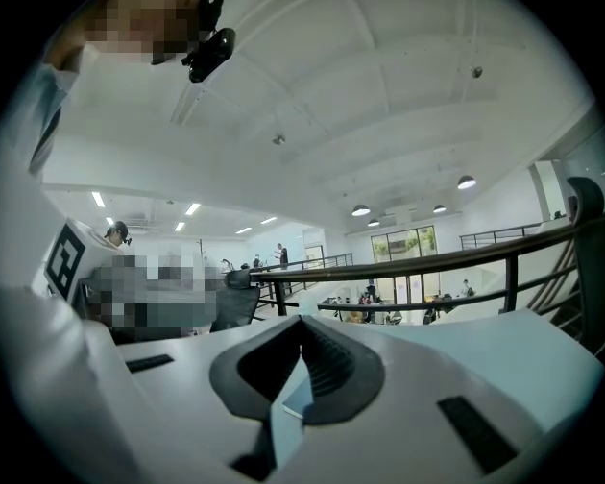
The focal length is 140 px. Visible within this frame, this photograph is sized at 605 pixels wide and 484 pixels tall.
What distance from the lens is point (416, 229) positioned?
5.450 metres

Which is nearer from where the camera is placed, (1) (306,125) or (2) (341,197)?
(1) (306,125)

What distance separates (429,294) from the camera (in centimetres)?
506.0

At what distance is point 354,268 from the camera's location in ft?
2.359

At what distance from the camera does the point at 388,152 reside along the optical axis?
3.159m

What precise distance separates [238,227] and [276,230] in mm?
1710

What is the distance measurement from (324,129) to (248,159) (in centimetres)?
172.4

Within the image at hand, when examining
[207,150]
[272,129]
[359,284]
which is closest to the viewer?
[207,150]

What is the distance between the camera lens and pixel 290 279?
3.111 ft

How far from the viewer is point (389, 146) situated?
295.8cm

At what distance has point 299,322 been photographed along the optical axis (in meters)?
0.099

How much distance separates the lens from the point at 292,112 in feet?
7.025

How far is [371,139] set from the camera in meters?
2.828

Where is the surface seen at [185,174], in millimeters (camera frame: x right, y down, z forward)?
(-1881, -1104, 1856)

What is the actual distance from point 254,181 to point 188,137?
1.508 metres

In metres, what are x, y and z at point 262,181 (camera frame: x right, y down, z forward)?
(-0.900, -1.361, 3.092)

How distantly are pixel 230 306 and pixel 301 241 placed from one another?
4.736 metres

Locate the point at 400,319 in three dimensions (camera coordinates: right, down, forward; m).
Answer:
(3.954, 3.088, 4.724)

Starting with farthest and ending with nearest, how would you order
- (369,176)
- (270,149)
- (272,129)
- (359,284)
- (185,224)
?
(359,284) > (185,224) > (369,176) > (270,149) > (272,129)

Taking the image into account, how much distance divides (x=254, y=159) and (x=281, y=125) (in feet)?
3.083

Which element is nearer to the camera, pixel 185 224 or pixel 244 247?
pixel 185 224

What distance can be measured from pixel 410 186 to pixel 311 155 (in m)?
3.960
